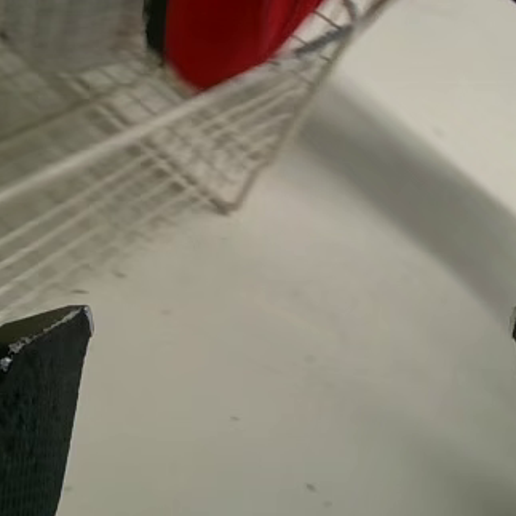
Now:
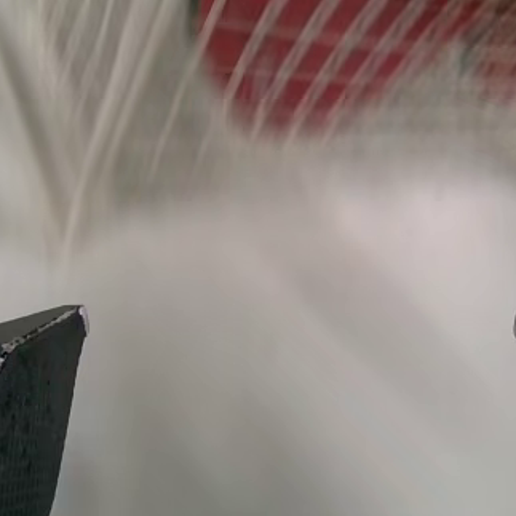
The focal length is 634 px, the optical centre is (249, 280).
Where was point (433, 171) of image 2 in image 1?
hidden
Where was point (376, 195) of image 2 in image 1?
hidden
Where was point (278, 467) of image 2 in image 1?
out of view
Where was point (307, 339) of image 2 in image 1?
out of view
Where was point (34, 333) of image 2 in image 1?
on the gripper
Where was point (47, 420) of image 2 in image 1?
on the gripper
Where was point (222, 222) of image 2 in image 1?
out of view
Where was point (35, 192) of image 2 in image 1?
out of view
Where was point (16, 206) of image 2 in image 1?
out of view
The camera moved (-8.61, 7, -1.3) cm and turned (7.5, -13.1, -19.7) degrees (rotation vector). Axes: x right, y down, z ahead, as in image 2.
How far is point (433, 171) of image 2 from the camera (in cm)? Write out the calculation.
Match in image 1: hidden, so can't triangulate
Depth by eye ≈ 24.6 cm
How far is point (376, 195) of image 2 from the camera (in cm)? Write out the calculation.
Match in image 1: hidden, so can't triangulate
Depth by eye ≈ 22.7 cm
